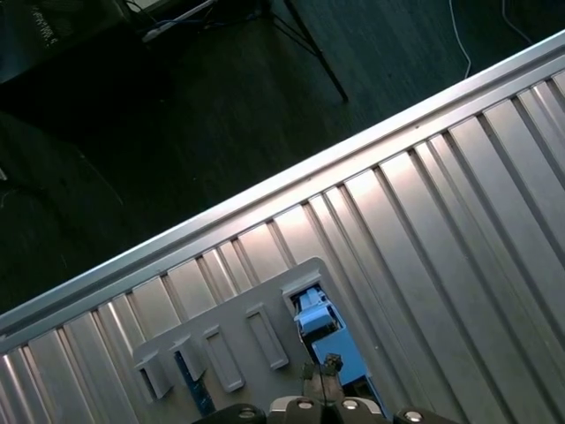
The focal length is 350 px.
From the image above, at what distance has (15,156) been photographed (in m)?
1.184

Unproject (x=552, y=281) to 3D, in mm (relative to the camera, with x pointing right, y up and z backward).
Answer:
(261, -63, -334)

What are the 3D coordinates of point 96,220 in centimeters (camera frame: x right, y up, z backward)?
(-61.7, -1.5, -115.2)

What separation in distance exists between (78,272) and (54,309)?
2.988 ft

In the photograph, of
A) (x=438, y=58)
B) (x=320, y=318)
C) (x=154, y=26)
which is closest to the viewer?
(x=320, y=318)

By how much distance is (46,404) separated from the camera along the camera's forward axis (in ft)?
1.112

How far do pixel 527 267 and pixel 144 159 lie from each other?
1.114m

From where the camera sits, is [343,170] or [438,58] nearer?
[343,170]

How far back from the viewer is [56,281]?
1136 millimetres

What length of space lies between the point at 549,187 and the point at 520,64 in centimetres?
12.8

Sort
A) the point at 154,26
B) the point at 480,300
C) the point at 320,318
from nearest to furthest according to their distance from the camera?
the point at 320,318 < the point at 480,300 < the point at 154,26

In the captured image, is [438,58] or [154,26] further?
[438,58]

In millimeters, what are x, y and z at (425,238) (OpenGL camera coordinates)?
(140, -22, -342)

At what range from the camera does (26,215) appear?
1168mm

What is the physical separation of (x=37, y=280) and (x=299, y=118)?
1016 millimetres

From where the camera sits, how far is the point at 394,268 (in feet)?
1.118

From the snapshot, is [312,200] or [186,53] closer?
[312,200]

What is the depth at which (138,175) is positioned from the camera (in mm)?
1162

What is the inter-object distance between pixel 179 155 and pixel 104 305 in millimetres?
883

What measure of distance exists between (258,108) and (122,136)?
1.547 ft

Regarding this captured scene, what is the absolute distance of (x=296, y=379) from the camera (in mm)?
328

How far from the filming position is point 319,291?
0.296 metres

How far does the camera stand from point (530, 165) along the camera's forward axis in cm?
34.3
